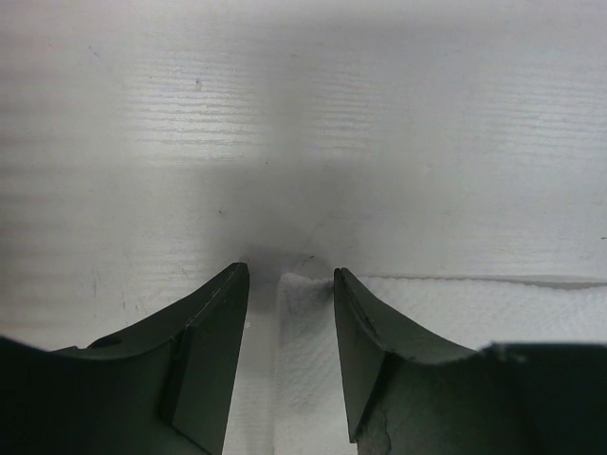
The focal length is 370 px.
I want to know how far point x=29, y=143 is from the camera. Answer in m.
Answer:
0.130
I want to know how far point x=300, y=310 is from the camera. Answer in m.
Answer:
0.156
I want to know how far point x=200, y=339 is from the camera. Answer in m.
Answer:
0.087
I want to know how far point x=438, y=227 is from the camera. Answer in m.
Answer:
0.148
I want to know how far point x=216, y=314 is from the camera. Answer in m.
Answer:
0.102
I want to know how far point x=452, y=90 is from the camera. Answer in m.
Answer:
0.132
